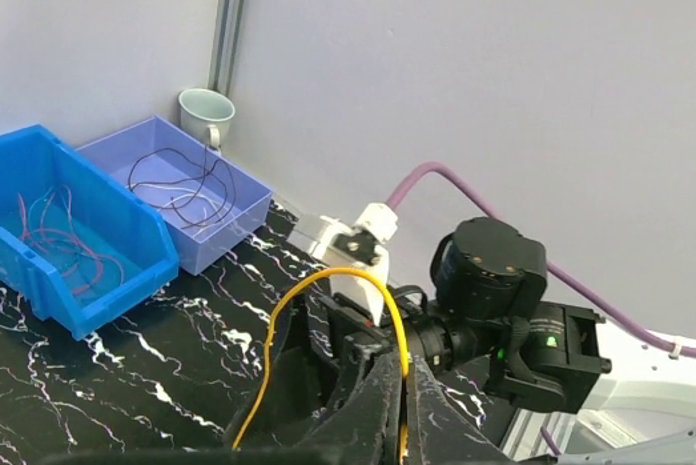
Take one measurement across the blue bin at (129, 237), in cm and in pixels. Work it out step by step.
True size ≈ 17.0 cm
Opposite edges: (18, 291), (106, 175)
Size in pixels = sqrt((106 - 18)^2 + (291 - 175)^2) = 146 px
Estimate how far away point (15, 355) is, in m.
0.58
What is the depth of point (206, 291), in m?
0.73
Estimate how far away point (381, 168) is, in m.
0.83
